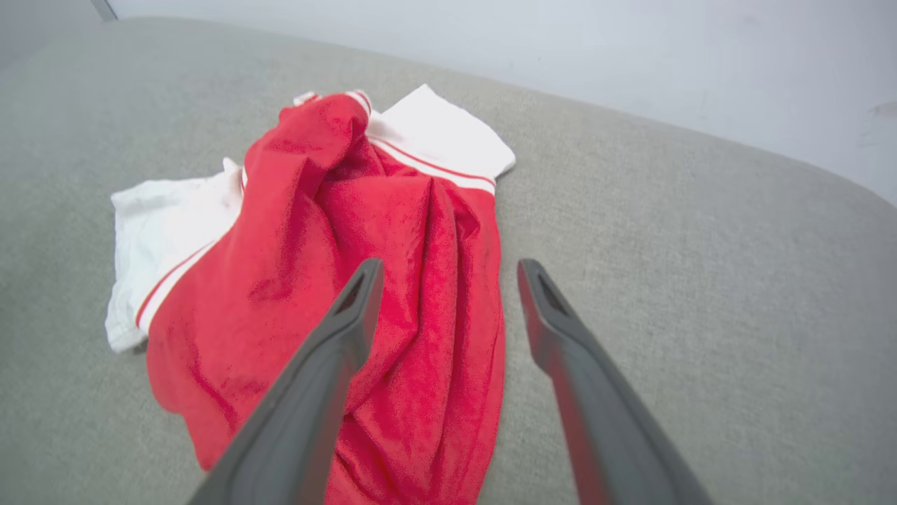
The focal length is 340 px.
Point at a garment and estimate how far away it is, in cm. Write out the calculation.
Position in the image: (362, 184)
Edge pixels: (118, 281), (499, 300)
Apparent span = √((499 − 118)² + (300 − 281)²) = 381 px
Real span ≈ 24.3 cm
Depth = focal length × real span ÷ apparent span = 340 × 24.3 ÷ 381 = 21.7 cm
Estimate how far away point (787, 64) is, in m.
0.390
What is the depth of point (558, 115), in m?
0.347
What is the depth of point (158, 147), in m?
0.289
